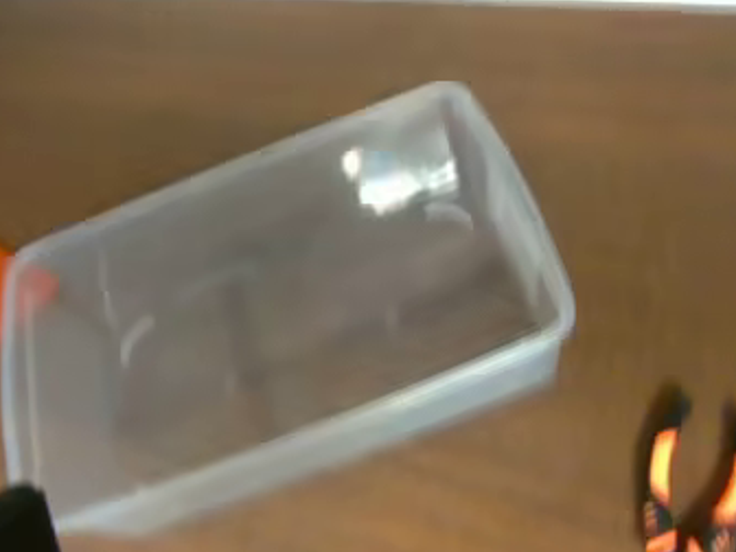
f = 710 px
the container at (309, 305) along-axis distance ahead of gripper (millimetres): 377
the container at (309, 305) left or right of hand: left
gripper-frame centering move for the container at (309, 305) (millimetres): 63 left, 167 down
